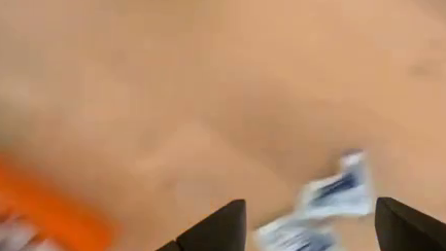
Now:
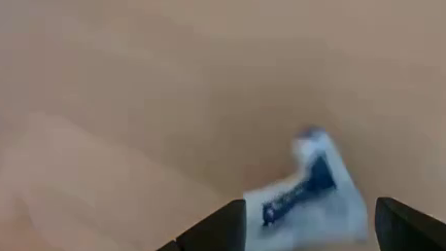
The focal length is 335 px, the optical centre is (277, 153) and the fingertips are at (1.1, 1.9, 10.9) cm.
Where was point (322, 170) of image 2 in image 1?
[353, 175]
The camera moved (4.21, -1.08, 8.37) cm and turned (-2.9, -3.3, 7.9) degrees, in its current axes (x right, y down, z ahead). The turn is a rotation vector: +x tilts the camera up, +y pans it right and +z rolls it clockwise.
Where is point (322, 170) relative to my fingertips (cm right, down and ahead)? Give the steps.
Match in image 1: (353, 175)
Lens distortion: small
Corrected for the turn = (353, 175) rotated by (2.9, 3.3, -7.9) degrees = (375, 146)
Shift in x = 375 - 322 = 53 px
Pixels from centre = 375 - 277 = 98 px
Depth = (focal length * move right - pixels from centre * move ahead) / shift = (335 * 4.21 - 98 * 8.37) / 53 = (1410.35 - 820.26) / 53 = 590.09 / 53 = 11.1 cm
Right of the camera = (x - centre x) * depth / focal length = (322 - 277) * 11.1 / 335 = 1.5 cm
Down from the camera = (y - centre y) * depth / focal length = (170 - 153) * 11.1 / 335 = 0.6 cm
Offset = (right, down, depth) - fingertips = (1.5, 0.6, 11.1) - (1.1, 1.9, 10.9) = (0.4, -1.3, 0.2) cm
Between the fingers? maybe
